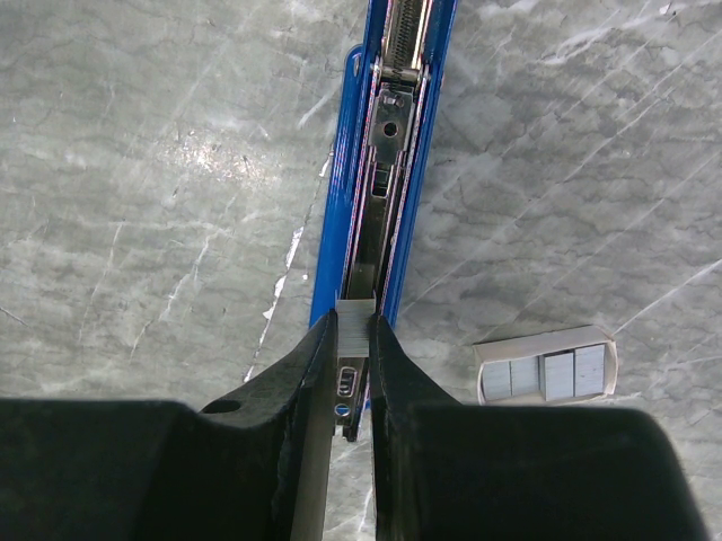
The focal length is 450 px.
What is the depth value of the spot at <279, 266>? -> 18.0 centimetres.
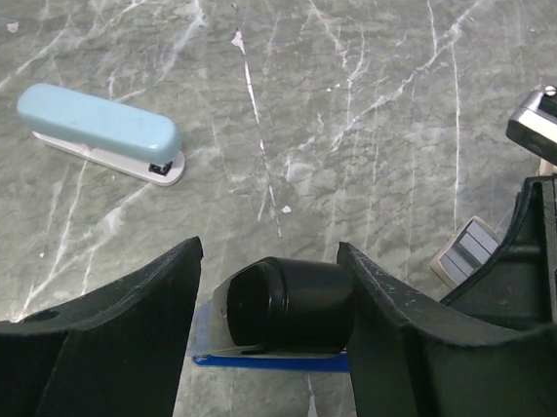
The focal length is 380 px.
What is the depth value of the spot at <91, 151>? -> 26.4 centimetres.
